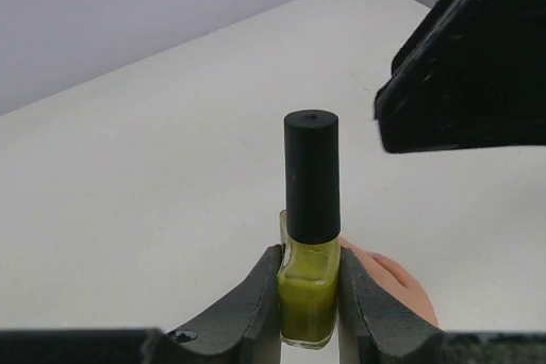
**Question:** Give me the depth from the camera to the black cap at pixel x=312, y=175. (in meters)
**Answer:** 0.108 m

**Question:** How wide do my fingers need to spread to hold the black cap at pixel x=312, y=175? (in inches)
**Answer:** 0.6 in

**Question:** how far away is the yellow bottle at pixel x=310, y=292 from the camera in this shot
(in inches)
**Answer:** 4.5 in

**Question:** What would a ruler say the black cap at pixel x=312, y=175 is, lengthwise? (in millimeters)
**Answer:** 37 mm

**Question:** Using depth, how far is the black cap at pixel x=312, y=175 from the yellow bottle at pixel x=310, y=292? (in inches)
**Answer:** 1.3 in

